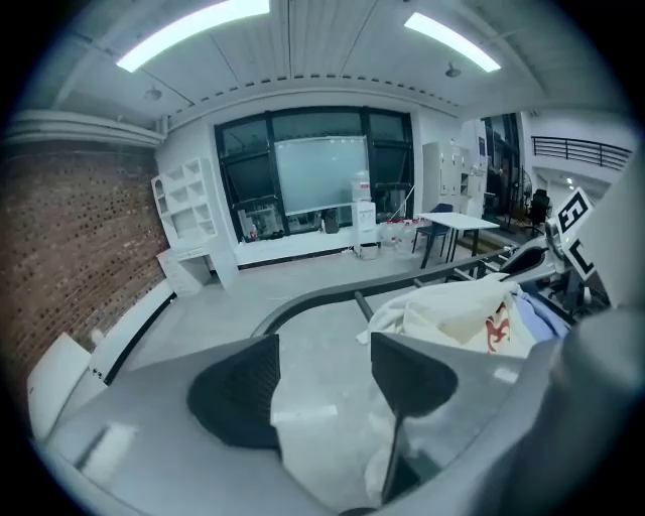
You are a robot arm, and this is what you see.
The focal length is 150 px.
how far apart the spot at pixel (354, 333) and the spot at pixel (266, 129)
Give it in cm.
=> 309.7
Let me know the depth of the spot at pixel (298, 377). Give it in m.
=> 0.851
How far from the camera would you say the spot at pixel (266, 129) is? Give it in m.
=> 1.941
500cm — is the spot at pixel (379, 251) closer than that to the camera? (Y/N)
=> Y
